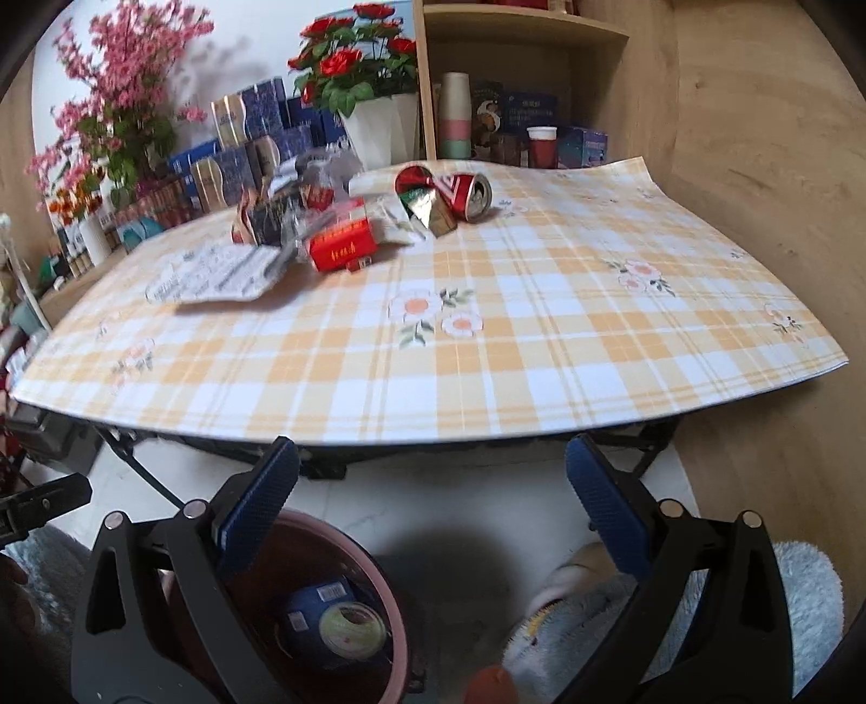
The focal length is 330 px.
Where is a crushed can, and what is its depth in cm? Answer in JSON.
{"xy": [471, 198], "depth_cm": 32.0}
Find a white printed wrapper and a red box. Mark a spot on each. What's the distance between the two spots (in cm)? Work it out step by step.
White printed wrapper: at (217, 276), depth ≈ 25.6 cm
Red box: at (341, 247), depth ≈ 26.8 cm
Gap in the image plane ≈ 12.3 cm
Depth gap = 26.8 − 25.6 = 1.2 cm
Straight-line distance = √(gap in the image plane² + depth gap²) = √(12.3² + 1.2²) = 12.4 cm
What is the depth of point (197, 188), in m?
0.71
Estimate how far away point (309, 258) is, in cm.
26.6
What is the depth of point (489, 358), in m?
0.19
